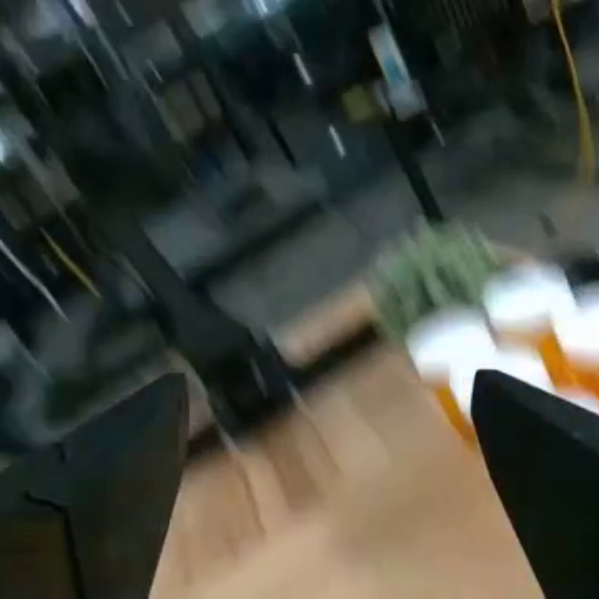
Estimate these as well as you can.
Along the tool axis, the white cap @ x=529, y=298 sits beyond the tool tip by 7.5 in.
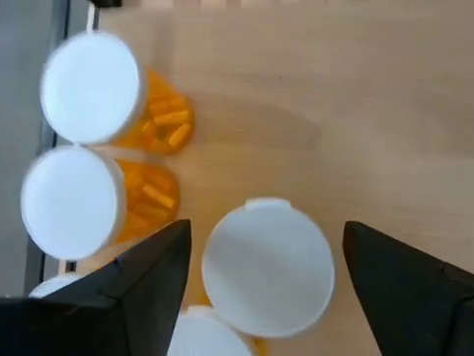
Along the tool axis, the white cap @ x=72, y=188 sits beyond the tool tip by 0.5 in.
